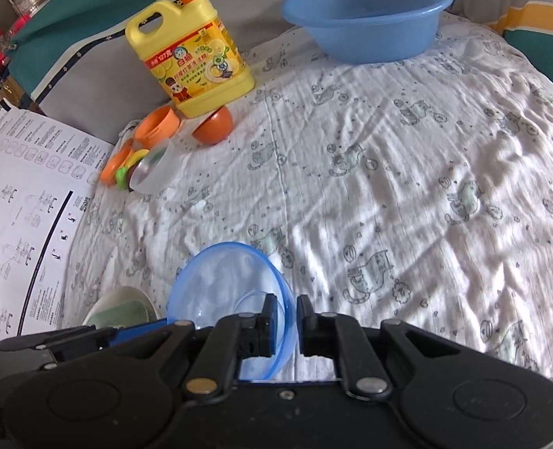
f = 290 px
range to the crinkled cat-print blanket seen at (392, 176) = 25.5 centimeters
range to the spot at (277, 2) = 45.4 centimeters
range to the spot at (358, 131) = 30.8 centimeters
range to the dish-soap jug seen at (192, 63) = 40.8 centimeters
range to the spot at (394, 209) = 23.6 centimeters
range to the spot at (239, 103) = 44.0 centimeters
